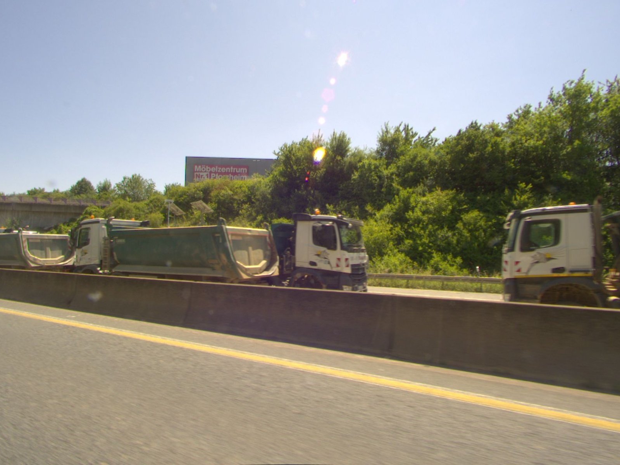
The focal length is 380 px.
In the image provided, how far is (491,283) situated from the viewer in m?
21.1

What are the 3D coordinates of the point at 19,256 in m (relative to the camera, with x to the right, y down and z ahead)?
(-13.88, 1.10, 17.32)

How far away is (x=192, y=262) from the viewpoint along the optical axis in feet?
39.2

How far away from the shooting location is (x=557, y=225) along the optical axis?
33.6 feet

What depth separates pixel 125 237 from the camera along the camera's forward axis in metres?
13.4

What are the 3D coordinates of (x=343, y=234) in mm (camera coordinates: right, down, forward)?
(1109, 59, 12660)

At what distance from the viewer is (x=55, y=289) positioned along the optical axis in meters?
9.62

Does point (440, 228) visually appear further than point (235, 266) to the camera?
Yes

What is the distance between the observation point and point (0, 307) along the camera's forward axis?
8674mm

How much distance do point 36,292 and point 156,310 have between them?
16.3ft

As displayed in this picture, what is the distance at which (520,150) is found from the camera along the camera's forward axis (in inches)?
1126

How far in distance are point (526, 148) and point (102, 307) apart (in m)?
29.2

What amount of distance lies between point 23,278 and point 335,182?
31.9 metres

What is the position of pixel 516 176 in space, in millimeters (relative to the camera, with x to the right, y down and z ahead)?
(14544, -3790, 27924)

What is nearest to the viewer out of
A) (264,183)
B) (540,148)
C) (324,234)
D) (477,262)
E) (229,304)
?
(229,304)

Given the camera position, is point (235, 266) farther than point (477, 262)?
No

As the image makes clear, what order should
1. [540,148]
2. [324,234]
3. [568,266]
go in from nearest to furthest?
1. [568,266]
2. [324,234]
3. [540,148]

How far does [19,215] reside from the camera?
58342mm

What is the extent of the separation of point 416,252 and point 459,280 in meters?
5.48

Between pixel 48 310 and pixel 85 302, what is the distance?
773mm

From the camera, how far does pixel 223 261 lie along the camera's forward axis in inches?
444

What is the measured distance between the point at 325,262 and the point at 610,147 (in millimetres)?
28094

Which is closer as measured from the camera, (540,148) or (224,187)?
(540,148)
